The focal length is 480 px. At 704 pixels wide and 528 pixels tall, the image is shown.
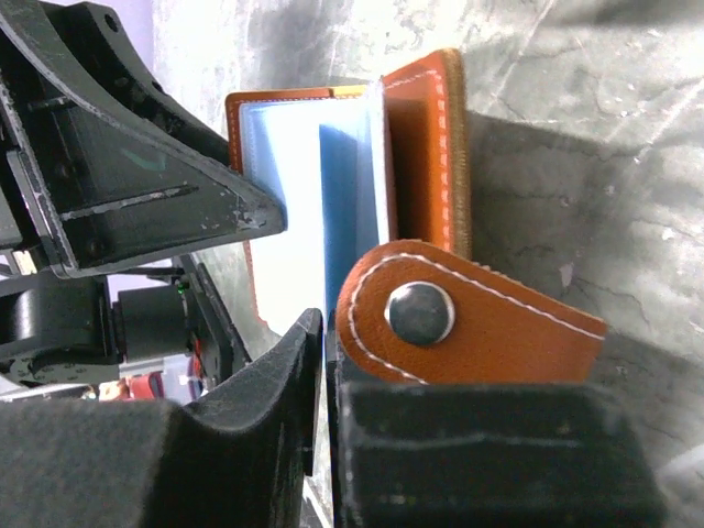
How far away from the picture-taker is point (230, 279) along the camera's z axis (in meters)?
0.342

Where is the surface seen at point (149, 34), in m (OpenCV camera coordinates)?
(-0.238, -0.268, 0.550)

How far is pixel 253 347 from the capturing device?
30.4 cm

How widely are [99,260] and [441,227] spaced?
0.146 metres

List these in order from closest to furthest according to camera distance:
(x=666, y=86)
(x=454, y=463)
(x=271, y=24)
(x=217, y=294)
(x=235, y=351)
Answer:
1. (x=454, y=463)
2. (x=666, y=86)
3. (x=271, y=24)
4. (x=235, y=351)
5. (x=217, y=294)

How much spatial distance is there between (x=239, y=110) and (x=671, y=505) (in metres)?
0.172

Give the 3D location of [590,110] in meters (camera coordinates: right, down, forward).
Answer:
(0.045, -0.029, 0.090)

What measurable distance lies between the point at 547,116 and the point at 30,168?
0.554 ft

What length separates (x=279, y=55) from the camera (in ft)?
0.716

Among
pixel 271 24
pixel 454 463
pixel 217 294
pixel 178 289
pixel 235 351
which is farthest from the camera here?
pixel 178 289

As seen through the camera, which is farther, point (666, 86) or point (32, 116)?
point (32, 116)

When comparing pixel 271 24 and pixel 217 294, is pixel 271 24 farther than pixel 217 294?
No

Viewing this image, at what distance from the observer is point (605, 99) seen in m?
0.087

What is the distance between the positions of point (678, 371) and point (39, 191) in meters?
0.195

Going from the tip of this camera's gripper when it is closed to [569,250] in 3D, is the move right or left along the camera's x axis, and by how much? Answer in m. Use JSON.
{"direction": "right", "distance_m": 0.052}

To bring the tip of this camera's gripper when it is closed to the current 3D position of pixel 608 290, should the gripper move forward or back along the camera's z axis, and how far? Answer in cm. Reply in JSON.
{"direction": "back", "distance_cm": 5.9}

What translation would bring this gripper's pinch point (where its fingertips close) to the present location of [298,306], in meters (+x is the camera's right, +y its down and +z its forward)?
(-0.013, -0.002, 0.033)

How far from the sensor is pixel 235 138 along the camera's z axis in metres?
0.186

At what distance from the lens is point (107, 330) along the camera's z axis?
0.375 meters

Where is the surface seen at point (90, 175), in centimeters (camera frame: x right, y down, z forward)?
(-10.1, -3.4, 18.1)

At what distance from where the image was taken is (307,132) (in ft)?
0.533

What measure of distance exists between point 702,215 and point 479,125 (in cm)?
5.3

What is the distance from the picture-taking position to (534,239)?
0.340 ft

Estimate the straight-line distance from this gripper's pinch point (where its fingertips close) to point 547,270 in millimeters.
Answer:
71

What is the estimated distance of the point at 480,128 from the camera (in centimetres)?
11.5

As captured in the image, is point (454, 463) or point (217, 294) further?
point (217, 294)

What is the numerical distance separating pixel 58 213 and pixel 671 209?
0.612 ft
